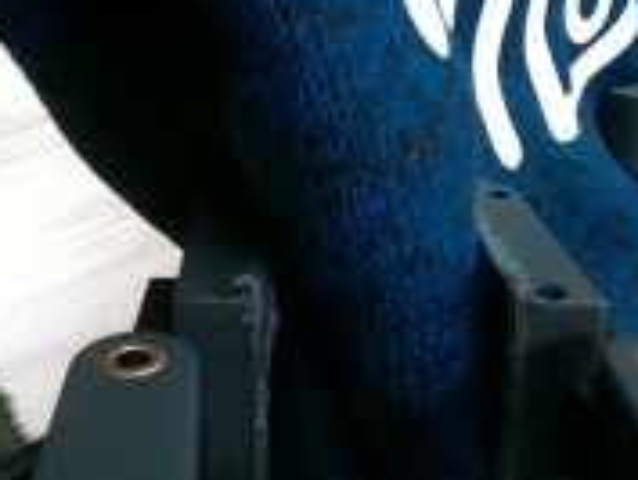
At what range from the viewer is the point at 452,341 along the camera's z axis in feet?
0.273

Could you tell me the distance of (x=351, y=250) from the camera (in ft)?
0.261

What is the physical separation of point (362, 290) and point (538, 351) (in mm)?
18

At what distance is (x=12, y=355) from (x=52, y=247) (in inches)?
2.23

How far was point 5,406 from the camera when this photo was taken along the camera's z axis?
15.9 centimetres

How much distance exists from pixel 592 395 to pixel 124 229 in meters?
0.318

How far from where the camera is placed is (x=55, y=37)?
0.089 m

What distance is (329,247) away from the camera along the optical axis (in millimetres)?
80

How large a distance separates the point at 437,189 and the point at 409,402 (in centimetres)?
2.2

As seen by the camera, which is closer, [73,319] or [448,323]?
[448,323]

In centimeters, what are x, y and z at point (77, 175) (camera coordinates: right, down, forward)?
(-11.5, -3.1, 36.8)

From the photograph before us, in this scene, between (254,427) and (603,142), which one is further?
(603,142)

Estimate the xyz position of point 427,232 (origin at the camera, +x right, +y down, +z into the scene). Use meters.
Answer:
(0.011, -0.001, 0.081)

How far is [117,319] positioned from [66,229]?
1.88 inches

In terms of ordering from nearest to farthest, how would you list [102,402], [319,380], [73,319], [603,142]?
[102,402], [319,380], [603,142], [73,319]

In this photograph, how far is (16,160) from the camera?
350 millimetres

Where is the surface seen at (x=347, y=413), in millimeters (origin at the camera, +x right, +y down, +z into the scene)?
(3, 19, 87)

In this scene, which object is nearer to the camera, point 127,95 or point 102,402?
point 102,402

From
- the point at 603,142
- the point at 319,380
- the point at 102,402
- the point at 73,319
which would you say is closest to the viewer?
the point at 102,402

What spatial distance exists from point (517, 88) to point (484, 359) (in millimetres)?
100

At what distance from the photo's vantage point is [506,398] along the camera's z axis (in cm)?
7.9

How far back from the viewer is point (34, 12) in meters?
0.088

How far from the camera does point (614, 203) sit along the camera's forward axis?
0.193 m
